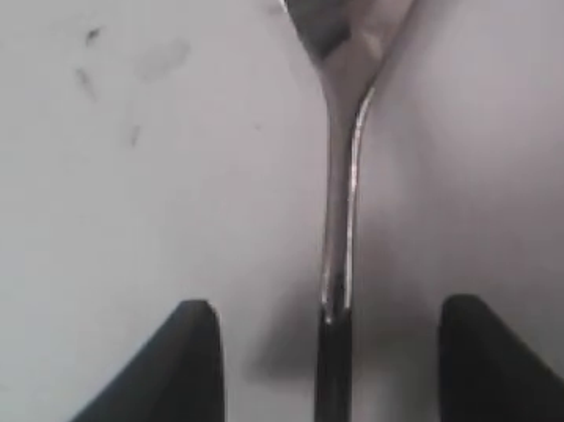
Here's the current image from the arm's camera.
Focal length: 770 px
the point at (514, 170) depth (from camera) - 13.9 centimetres
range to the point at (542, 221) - 13.7 centimetres
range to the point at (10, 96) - 15.8 centimetres
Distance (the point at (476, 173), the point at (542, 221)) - 1.5 centimetres
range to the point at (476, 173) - 14.0 centimetres
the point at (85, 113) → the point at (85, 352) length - 4.6 centimetres
